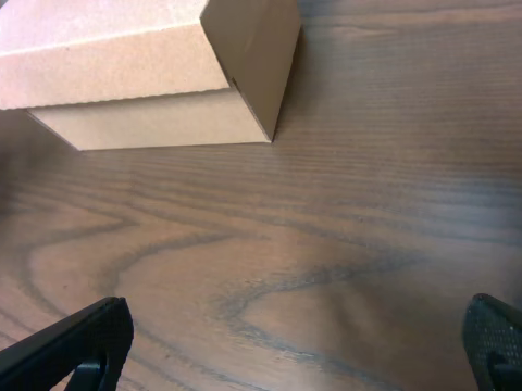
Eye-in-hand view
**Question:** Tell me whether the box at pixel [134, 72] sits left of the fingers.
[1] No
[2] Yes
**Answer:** [2] Yes

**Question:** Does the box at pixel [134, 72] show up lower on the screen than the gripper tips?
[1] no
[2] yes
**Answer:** [1] no

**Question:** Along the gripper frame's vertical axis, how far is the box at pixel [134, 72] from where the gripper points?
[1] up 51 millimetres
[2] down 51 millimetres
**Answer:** [1] up 51 millimetres

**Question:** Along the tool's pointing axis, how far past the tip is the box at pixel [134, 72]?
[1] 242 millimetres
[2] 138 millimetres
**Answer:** [2] 138 millimetres

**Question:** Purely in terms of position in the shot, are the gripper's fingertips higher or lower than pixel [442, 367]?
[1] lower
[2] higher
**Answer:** [2] higher

